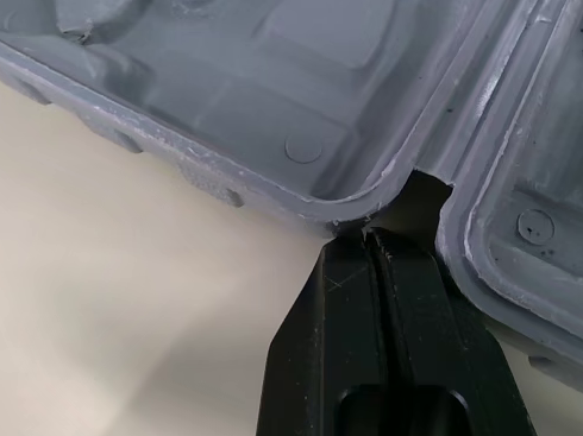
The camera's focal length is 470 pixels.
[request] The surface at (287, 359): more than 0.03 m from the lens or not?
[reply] Yes.
